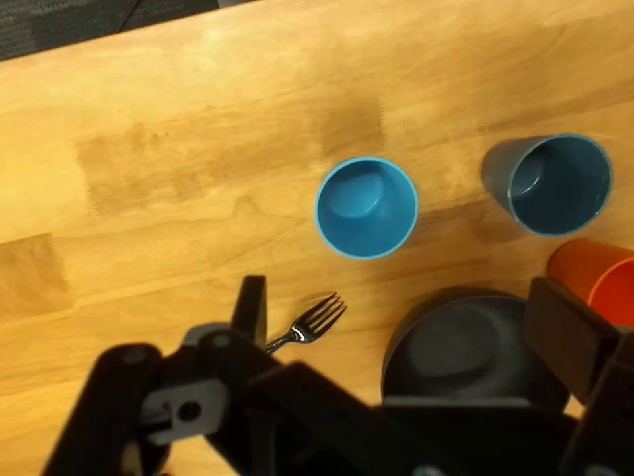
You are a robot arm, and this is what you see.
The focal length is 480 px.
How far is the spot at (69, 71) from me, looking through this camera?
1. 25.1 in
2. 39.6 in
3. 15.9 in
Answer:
3
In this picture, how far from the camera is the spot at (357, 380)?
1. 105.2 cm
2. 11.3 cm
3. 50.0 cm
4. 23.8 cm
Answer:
3
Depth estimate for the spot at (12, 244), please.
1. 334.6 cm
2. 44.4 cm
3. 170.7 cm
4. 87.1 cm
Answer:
2
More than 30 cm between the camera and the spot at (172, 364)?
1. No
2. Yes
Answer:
1
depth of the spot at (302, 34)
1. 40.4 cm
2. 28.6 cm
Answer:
1
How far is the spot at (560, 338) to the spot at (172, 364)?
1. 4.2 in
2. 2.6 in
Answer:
1
